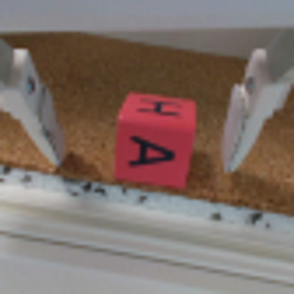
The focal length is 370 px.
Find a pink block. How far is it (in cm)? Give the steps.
Pixel: (155, 134)
Endpoints: (149, 180), (160, 100)
Apparent size = sqrt((160 - 149)^2 + (180 - 100)^2) = 81 px
Real size ≈ 3.8 cm
Distance from the camera = focal length * real size / apparent size = 370 * 3.8 / 81 = 17.4 cm
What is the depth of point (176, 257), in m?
0.159
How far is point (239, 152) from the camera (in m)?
0.173
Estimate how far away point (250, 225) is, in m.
0.181
